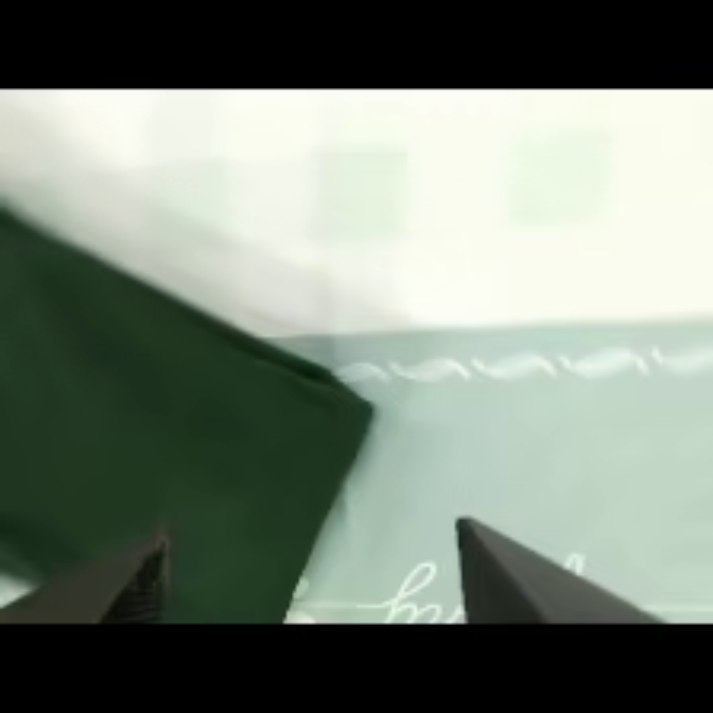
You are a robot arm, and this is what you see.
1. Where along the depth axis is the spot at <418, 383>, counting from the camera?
Approx. 332 millimetres
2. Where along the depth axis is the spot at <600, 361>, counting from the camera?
Approx. 309 millimetres
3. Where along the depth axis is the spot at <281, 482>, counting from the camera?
Approx. 364 millimetres
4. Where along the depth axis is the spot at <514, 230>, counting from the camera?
Approx. 303 millimetres
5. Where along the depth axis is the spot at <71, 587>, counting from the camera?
Approx. 147 millimetres
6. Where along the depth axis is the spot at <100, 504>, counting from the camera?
Approx. 381 millimetres
